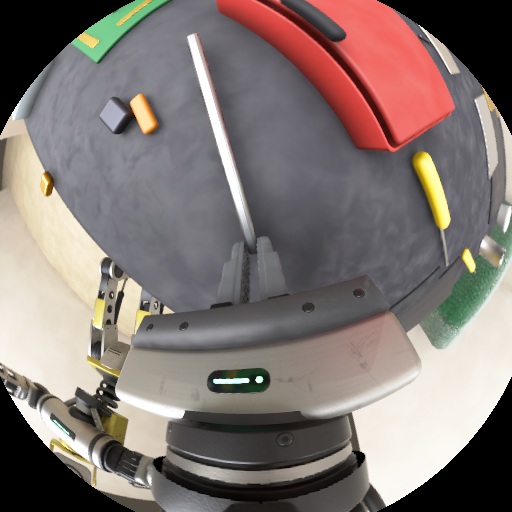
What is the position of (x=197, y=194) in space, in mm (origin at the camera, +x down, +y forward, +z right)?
(-57, 146, -55)

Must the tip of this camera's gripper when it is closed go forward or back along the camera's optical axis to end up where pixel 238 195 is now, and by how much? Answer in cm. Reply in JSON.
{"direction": "back", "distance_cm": 2.9}

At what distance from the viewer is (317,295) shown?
0.06 m

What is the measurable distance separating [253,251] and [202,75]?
15.7cm

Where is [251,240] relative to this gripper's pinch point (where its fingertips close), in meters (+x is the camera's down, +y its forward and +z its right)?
(-0.007, -0.008, -0.001)

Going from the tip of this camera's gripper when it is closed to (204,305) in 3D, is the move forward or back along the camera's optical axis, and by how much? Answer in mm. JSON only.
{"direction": "forward", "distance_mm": 70}

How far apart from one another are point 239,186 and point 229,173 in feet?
0.04

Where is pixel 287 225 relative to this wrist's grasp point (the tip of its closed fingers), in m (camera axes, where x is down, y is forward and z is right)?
(-0.024, 0.013, 0.034)

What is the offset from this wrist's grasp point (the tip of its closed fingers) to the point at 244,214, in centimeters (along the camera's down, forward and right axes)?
(-2.7, -2.0, -0.7)

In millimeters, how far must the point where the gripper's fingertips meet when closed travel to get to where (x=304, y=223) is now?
59

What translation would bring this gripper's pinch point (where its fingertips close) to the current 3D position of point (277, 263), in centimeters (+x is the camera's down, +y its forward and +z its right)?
(1.1, -4.5, 1.6)

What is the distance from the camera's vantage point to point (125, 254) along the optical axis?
176mm

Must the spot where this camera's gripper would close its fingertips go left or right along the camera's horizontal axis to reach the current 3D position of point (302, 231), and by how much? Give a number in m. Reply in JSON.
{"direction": "right", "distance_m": 0.050}

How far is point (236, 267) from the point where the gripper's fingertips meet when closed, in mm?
43

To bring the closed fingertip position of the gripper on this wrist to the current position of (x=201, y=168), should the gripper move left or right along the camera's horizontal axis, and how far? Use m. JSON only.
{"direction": "left", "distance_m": 0.046}

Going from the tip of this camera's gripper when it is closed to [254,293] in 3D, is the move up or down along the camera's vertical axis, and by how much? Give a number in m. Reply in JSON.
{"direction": "down", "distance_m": 0.054}

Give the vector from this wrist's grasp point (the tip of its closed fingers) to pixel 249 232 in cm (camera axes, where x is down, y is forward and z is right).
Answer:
(-1.3, -1.2, -0.3)

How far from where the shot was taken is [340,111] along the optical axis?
0.09 metres

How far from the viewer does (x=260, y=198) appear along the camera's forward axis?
150 mm
